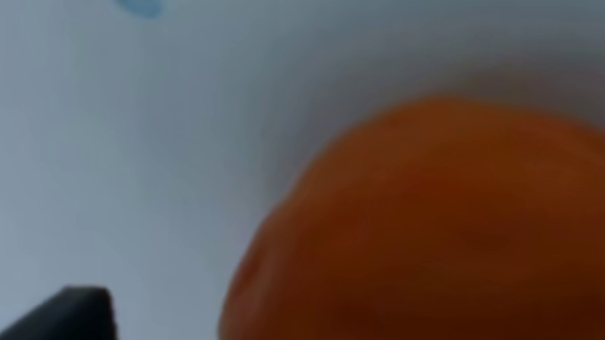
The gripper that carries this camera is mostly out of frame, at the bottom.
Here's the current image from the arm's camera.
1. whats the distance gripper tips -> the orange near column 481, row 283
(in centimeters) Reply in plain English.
Straight-line range from the fingertips to the orange near column 481, row 283: 1.2 cm.
